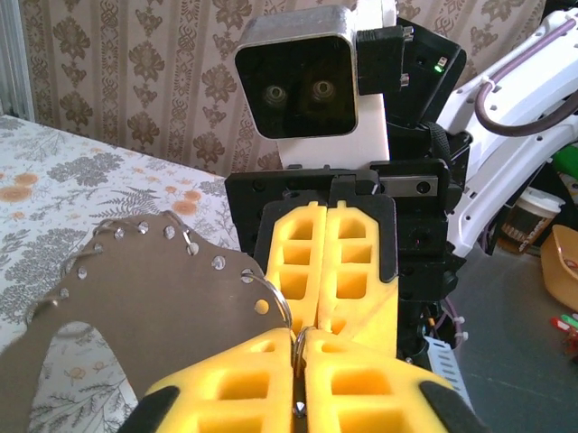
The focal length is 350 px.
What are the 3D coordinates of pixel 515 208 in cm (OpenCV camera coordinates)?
(46.8, -1.7, 73.2)

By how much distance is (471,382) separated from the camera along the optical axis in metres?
0.46

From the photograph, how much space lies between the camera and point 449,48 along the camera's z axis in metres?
0.20

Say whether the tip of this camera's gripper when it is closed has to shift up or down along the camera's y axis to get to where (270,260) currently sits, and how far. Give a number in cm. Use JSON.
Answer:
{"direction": "up", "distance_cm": 1.9}

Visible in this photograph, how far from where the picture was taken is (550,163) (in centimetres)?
116.2

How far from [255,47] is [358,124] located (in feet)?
0.18

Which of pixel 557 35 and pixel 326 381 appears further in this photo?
pixel 557 35

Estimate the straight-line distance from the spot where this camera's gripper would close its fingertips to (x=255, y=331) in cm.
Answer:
1.7

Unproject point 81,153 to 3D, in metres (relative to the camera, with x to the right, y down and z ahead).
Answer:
(-0.383, -0.115, 0.635)

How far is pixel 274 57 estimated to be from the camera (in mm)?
121

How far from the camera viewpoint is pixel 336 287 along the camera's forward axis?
117 mm

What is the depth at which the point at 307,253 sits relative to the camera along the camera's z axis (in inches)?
4.93

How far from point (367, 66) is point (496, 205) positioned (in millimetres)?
343

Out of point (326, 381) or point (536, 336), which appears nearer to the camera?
point (326, 381)

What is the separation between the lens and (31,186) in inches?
20.81

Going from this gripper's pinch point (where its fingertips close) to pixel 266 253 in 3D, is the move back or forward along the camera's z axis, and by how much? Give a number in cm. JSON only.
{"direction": "forward", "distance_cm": 3.3}

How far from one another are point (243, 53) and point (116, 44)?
0.67m

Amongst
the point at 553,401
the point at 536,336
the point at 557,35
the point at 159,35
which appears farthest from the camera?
the point at 159,35

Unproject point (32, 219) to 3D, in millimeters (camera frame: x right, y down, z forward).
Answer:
(-355, 4, 476)

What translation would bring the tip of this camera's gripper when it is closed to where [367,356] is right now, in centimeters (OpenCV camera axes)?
(1.4, -0.5, -2.0)

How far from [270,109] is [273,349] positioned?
92 mm

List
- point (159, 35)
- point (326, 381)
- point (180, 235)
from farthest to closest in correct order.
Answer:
1. point (159, 35)
2. point (180, 235)
3. point (326, 381)

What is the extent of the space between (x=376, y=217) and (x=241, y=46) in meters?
0.08

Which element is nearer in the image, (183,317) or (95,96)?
(183,317)

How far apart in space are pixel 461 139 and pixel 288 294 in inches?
8.55

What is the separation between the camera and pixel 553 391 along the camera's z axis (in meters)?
0.48

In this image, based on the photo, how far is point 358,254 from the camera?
4.83 inches
